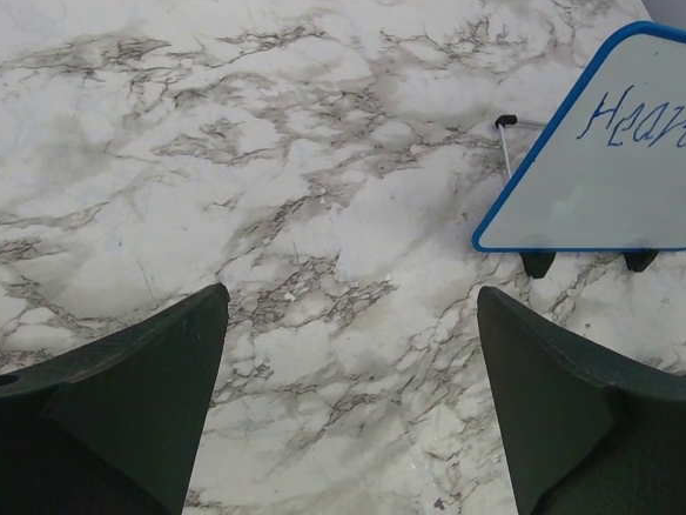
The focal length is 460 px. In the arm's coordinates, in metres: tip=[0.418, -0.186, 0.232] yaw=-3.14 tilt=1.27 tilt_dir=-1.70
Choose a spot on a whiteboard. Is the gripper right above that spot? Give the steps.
Whiteboard: pixel (633, 167)
Where the gripper would land: (255, 362)
Gap right in the image ≈ 0.265 m
Gap up in the image ≈ 0.149 m
Image right, in the arm's axes = (cos(yaw), sin(yaw)) = (cos(-3.14), sin(-3.14)) = (-1.000, -0.002)
Image up, in the arm's axes = (-sin(yaw), cos(yaw)) = (0.002, -1.000)
Move = gap right * image right + gap up * image up = 0.265 * (-1.000, -0.002) + 0.149 * (0.002, -1.000) = (-0.265, -0.150) m
Target = tip + move = (0.418, -0.186) + (-0.265, -0.150) = (0.153, -0.336) m
Distance to move = sqrt((-0.265)^2 + (-0.150)^2) = 0.305 m
Lined up (within 0.02 m)? 0.305 >= 0.02, so no
